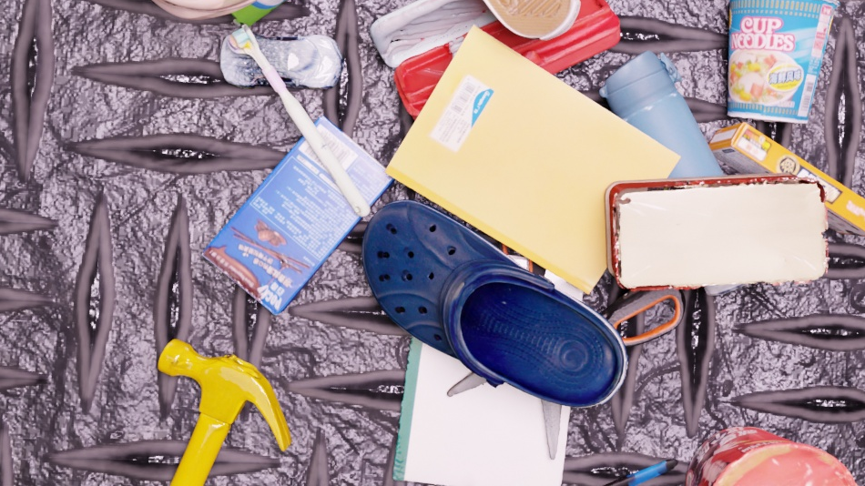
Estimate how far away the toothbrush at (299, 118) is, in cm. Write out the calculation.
Opposite edges: (235, 30), (361, 217)
Physical size parallel to the image plane ≈ 19.1 cm
Apparent size = √((361 - 235)² + (217 - 30)²) = 225 px
Focal length ≈ 840 px
Depth = focal length × physical size / apparent size = 840 × 19.1 / 225 = 71.3 cm
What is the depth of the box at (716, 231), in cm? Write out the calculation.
Opposite edges: (607, 237), (826, 225)
Physical size parallel to the image plane ≈ 17.6 cm
Apparent size = √((826 - 607)² + (237 - 225)²) = 219 px
Depth = focal length × physical size / apparent size = 840 × 17.6 / 219 = 67.5 cm
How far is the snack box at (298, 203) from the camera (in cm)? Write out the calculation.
Opposite edges: (358, 144), (238, 285)
Physical size parallel to the image plane ≈ 16.2 cm
Apparent size = √((358 - 238)² + (285 - 144)²) = 185 px
Depth = focal length × physical size / apparent size = 840 × 16.2 / 185 = 73.6 cm
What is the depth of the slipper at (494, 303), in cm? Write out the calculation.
Opposite edges: (365, 231), (612, 394)
Physical size parallel to the image plane ≈ 24.3 cm
Apparent size = √((612 - 365)² + (394 - 231)²) = 296 px
Depth = focal length × physical size / apparent size = 840 × 24.3 / 296 = 69.0 cm
